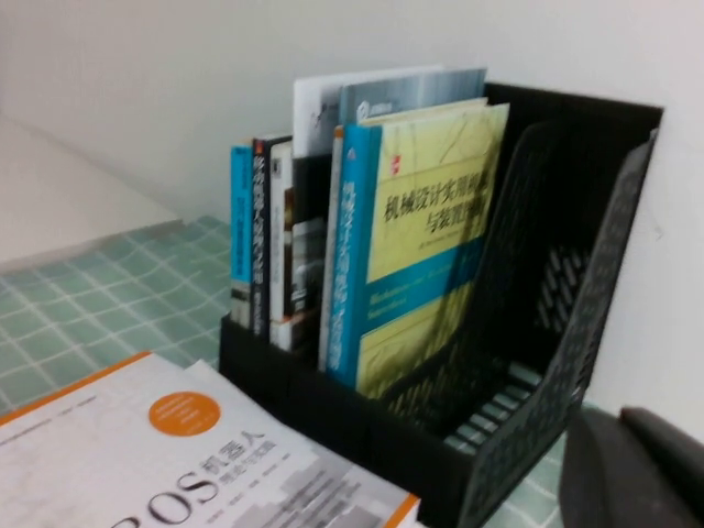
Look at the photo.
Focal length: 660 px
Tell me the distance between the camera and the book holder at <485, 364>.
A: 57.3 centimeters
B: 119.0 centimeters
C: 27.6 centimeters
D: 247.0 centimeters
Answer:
A
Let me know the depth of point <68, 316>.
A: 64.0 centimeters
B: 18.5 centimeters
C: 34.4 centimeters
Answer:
A
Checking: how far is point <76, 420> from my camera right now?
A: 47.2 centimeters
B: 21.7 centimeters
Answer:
A
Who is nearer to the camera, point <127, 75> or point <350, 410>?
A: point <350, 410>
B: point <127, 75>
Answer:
A
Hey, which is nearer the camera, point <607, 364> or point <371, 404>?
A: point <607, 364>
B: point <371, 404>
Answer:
B
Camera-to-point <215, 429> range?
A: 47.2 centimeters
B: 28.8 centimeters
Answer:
A
